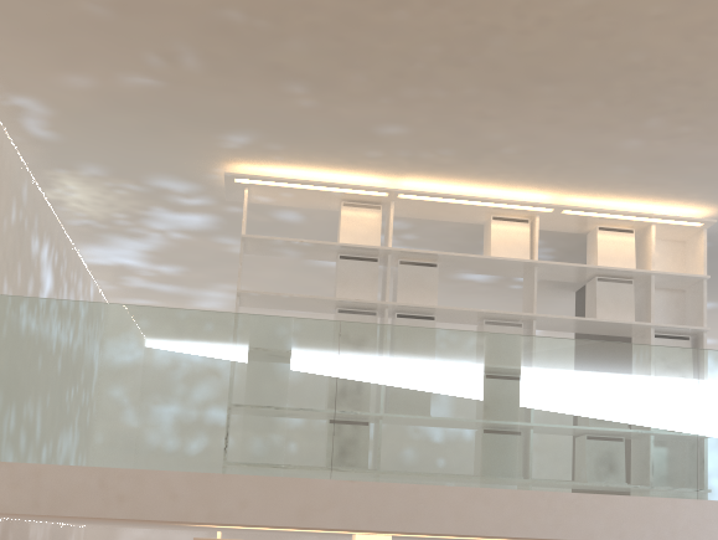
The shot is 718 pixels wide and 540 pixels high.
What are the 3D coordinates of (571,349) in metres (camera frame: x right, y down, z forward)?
(1.05, 0.39, 5.39)

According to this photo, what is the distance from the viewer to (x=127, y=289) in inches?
390

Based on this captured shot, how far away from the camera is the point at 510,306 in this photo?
9.61 m

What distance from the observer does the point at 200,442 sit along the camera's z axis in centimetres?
511

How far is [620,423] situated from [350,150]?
82.9 inches

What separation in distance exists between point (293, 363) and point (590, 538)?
1.64m

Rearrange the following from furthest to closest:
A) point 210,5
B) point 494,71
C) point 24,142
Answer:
1. point 24,142
2. point 494,71
3. point 210,5

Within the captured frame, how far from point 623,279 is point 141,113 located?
3.03m

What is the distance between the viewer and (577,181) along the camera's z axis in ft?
20.9

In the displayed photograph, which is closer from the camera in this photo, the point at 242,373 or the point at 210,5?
the point at 210,5

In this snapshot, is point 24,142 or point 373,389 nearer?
point 373,389

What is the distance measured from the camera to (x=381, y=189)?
649cm

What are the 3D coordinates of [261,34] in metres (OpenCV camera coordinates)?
(-0.42, -1.03, 4.93)

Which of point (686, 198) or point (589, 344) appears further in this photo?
point (686, 198)

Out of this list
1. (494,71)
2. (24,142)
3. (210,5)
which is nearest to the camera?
(210,5)

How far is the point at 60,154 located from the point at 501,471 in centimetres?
318

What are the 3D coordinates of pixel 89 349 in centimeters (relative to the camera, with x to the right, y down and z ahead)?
(-124, 37, 517)

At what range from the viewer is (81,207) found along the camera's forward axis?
7544 mm

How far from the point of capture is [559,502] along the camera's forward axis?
16.7 ft

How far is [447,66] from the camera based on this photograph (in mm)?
5084

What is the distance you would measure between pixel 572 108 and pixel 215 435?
91.6 inches

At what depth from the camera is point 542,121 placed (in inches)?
218

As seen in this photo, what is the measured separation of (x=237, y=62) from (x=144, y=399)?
1.61 m
